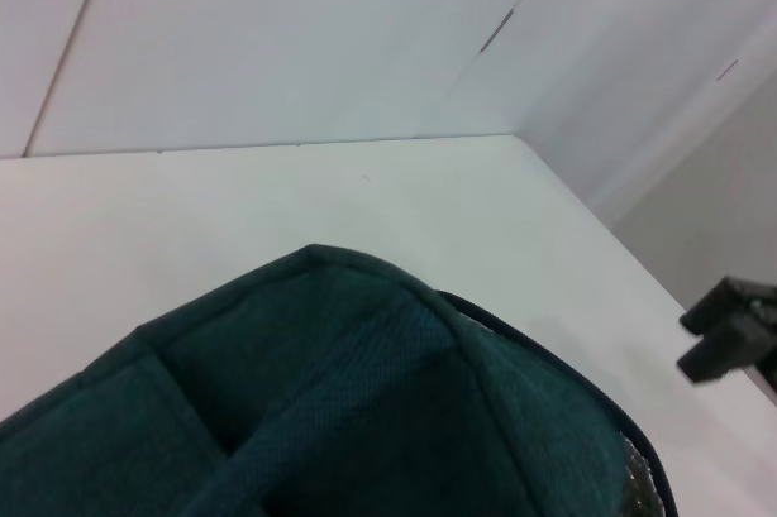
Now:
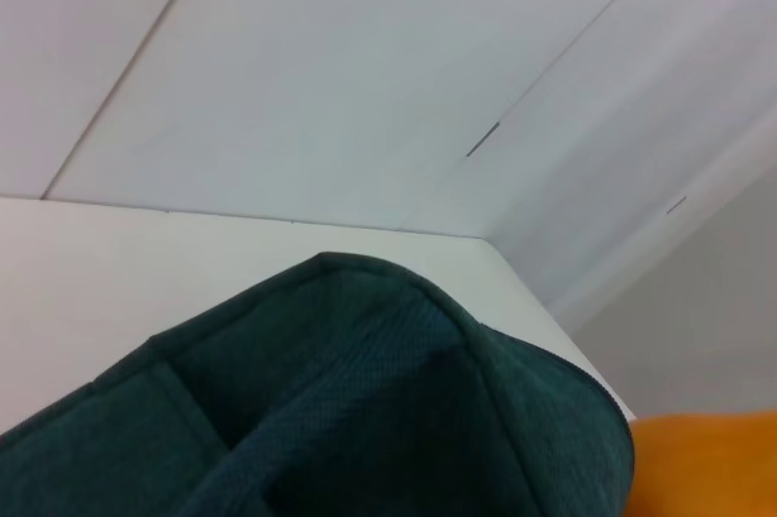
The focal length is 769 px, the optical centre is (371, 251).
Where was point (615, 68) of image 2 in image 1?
out of view
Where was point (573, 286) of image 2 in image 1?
[620, 167]
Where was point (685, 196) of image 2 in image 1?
[737, 60]
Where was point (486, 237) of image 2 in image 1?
[515, 132]
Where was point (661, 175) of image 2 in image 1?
[707, 41]
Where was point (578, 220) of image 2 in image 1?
[617, 101]
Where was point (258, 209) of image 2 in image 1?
[258, 136]
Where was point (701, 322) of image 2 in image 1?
[761, 191]
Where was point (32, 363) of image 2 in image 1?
[23, 332]
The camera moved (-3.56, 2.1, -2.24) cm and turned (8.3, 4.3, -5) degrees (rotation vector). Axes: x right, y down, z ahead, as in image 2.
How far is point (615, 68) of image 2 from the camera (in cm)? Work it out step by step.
Match in image 1: out of view, so can't triangulate
Depth ~ 75.2 cm
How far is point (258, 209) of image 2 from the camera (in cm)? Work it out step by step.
Match in image 1: (258, 136)
Lens distortion: small
With the camera's turn undone = (258, 136) rotated by (-8.3, -4.3, 5) degrees = (206, 235)
Disparity in x = 206 - 258 = -52 px
Pixels from centre = 206 - 371 = -165 px
Depth = (focal length * move right - pixels from centre * move ahead) / disparity = (769 * (-3.56) - (-165) * (-2.24)) / (-52) = (-2737.64 - 369.6) / (-52) = -3107.24 / (-52) = 59.8 cm
